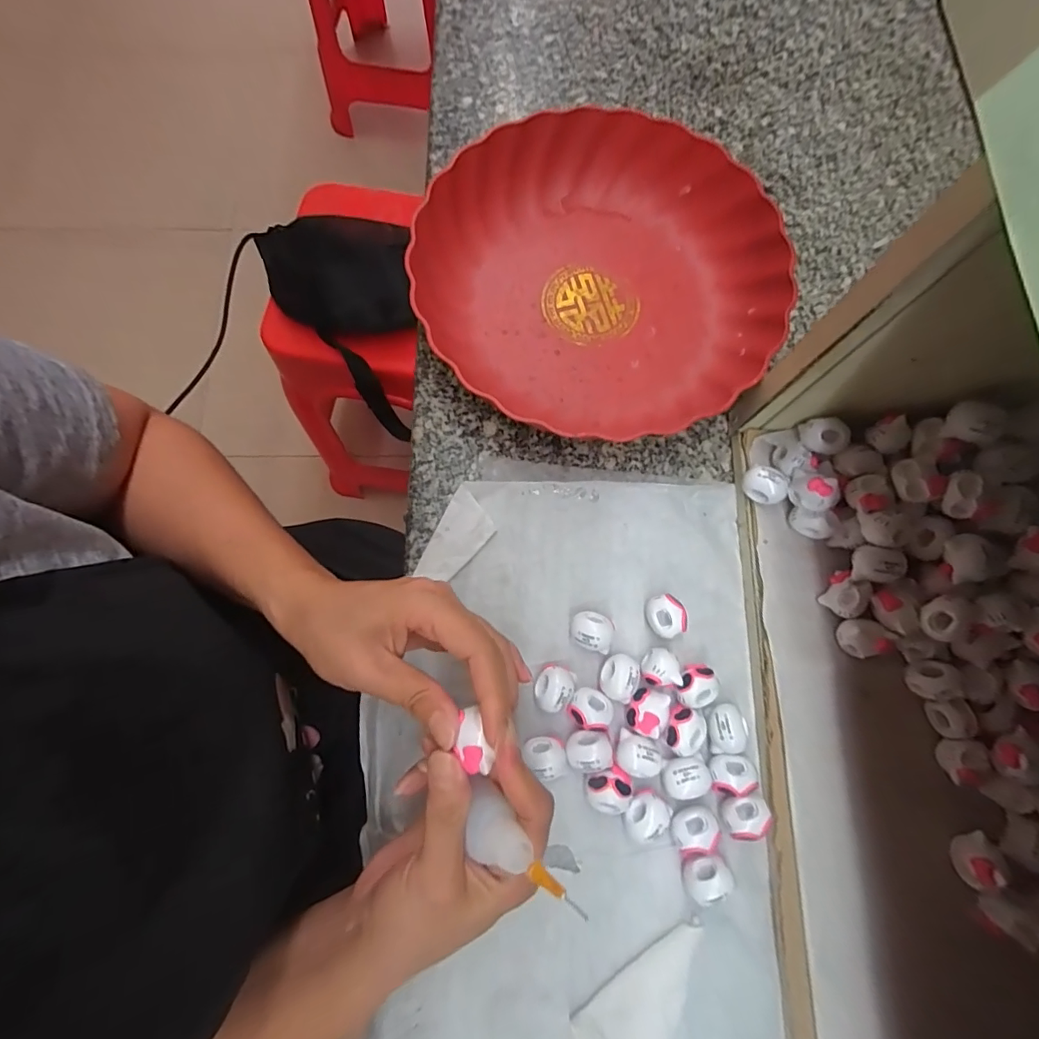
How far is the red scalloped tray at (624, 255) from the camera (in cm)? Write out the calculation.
Endpoints: (409, 274), (795, 276)
Actual size ~ 26.6 cm
Apparent size = sqrt((795 - 409)**2 + (276 - 274)**2) = 386 px
Focal length ~ 490 px
Distance from the camera = focal length * actual size / apparent size = 490 * 26.6 / 386 = 33.8 cm
